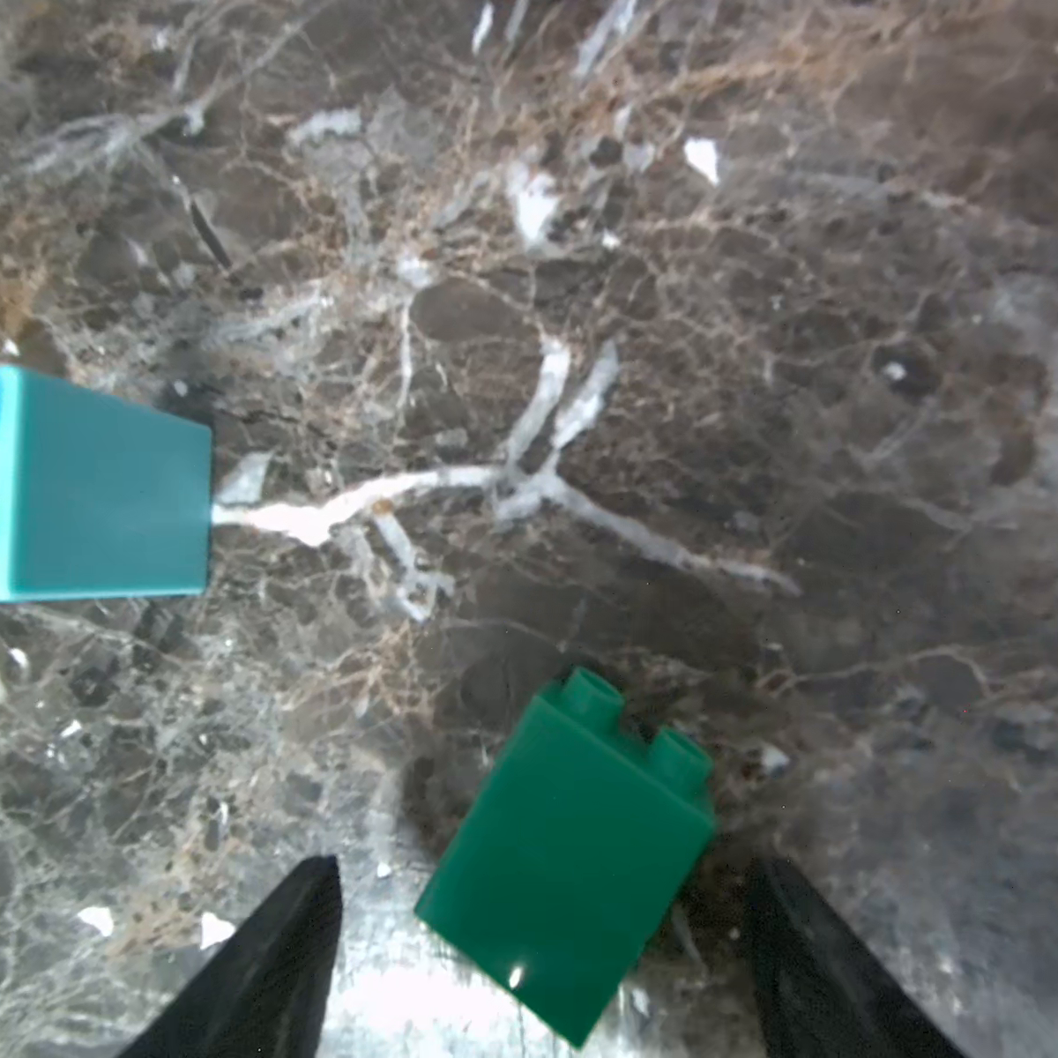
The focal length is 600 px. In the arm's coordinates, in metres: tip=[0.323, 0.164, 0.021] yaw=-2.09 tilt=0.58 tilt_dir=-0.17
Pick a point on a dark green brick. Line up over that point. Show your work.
Dark green brick: pixel (571, 860)
Where the gripper would land: (540, 882)
Offset right in the picture ≈ 0.005 m
Offset up in the picture ≈ 0.005 m
Picture right, in the arm's axes = (cos(yaw), sin(yaw)) = (cos(-2.09), sin(-2.09)) = (-0.496, -0.868)
Picture up, in the arm's axes = (-sin(yaw), cos(yaw)) = (0.868, -0.496)
Move = offset right · picture right + offset up · picture up = 0.005 · (-0.496, -0.868) + 0.005 · (0.868, -0.496) = (0.002, -0.007) m
Target = tip + move = (0.323, 0.164) + (0.002, -0.007) = (0.325, 0.157) m
Distance to move = √(0.002² + (-0.007)²) = 0.007 m
Already lined up (within 0.02 m)? 0.007 < 0.02, so yes
